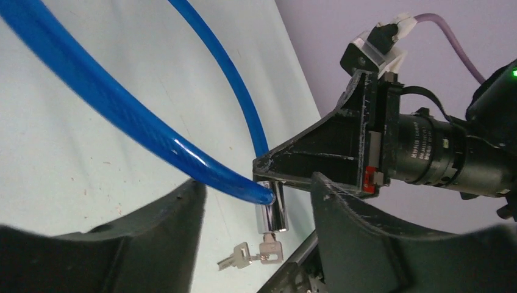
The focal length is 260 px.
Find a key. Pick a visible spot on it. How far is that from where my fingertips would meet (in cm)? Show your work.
Where the fingertips would meet: at (257, 180), depth ≈ 14.9 cm
Key: at (270, 247), depth ≈ 20.2 cm
Ahead = object depth - fingertip depth = 20.2 - 14.9 = 5.3 cm
Right of the fingertips ≈ 0.9 cm
Down from the fingertips ≈ 5.8 cm
Distance = √(ahead² + right² + down²) = √(5.3² + 0.9² + 5.8²) = 7.9 cm
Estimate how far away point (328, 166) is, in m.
0.204
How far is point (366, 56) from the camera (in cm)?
23.3
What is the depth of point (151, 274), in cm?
7.6
